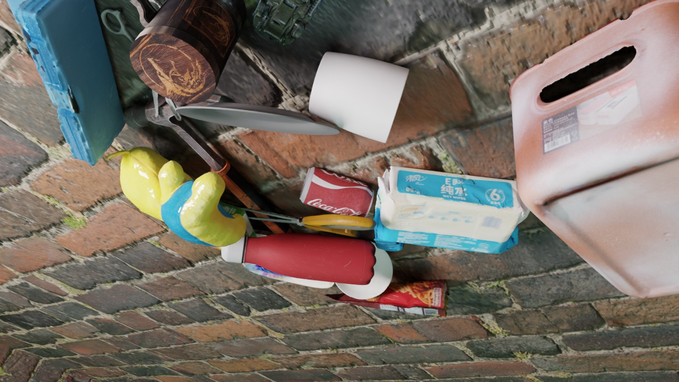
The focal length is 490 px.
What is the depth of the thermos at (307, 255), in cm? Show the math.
Edges: (222, 248), (375, 263)
Physical size across the view ~ 24.3 cm
Size in pixels = sqrt((375 - 222)**2 + (263 - 248)**2) = 154 px
Depth = focal length * physical size / size in pixels = 490 * 24.3 / 154 = 77.3 cm
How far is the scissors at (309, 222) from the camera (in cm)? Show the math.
Edges: (249, 217), (373, 228)
Physical size across the view ~ 18.2 cm
Size in pixels = sqrt((373 - 249)**2 + (228 - 217)**2) = 124 px
Depth = focal length * physical size / size in pixels = 490 * 18.2 / 124 = 71.9 cm
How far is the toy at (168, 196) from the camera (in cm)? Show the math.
Edges: (119, 176), (247, 224)
Physical size across the view ~ 18.9 cm
Size in pixels = sqrt((247 - 119)**2 + (224 - 176)**2) = 137 px
Depth = focal length * physical size / size in pixels = 490 * 18.9 / 137 = 67.6 cm
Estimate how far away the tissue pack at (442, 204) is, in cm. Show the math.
Edges: (376, 201), (527, 216)
Physical size across the view ~ 20.9 cm
Size in pixels = sqrt((527 - 376)**2 + (216 - 201)**2) = 152 px
Depth = focal length * physical size / size in pixels = 490 * 20.9 / 152 = 67.4 cm
